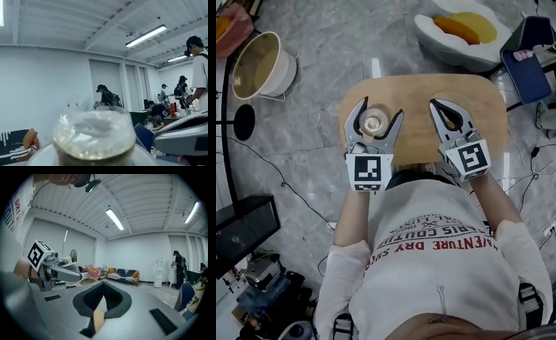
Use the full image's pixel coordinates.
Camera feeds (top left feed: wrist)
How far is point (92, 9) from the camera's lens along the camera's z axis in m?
2.275

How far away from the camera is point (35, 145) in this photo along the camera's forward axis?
5.875 ft

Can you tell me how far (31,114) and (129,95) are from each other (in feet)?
12.156

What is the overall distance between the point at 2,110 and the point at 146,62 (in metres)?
5.846

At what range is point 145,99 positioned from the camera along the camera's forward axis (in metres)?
5.305

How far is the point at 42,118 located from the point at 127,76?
3672mm

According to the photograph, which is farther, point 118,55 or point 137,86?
point 137,86

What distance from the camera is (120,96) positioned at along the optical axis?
4.588m

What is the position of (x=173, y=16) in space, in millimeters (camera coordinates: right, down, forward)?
(1760, -1712, 2685)

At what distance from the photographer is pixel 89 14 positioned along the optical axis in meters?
2.392

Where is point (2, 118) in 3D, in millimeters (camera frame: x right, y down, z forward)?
(-2263, 722, 1995)

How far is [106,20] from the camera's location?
270.3 centimetres

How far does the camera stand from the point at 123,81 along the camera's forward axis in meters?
4.714

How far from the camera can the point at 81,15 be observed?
2.385m

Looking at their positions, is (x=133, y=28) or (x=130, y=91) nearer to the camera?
(x=133, y=28)

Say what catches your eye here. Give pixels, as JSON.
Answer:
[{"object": "small container", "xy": [93, 155]}]

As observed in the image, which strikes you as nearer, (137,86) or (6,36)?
(6,36)

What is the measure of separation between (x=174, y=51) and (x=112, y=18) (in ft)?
12.021
